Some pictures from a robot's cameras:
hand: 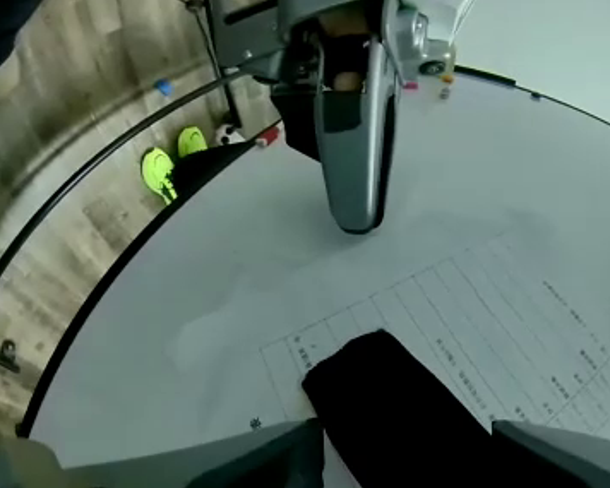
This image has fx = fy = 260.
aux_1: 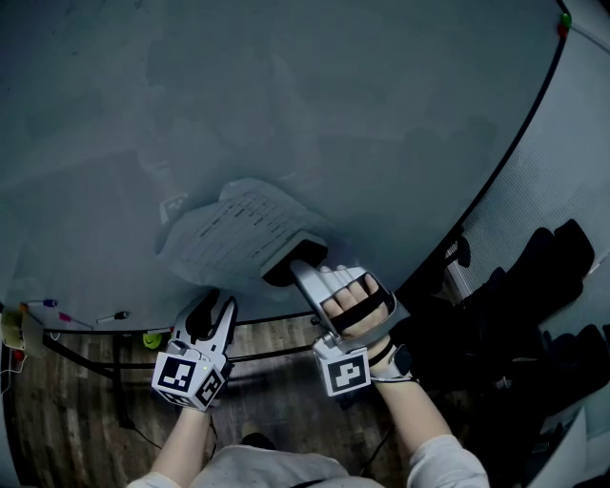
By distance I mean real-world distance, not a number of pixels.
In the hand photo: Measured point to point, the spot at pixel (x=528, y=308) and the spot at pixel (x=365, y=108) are sixteen centimetres apart.
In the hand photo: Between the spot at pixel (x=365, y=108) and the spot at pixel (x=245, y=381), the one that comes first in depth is the spot at pixel (x=365, y=108).
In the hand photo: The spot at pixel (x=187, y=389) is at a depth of fifteen centimetres.
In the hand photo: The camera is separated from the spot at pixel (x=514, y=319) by twelve centimetres.
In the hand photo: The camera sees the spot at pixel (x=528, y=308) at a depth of twelve centimetres.
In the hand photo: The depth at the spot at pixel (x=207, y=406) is fourteen centimetres.
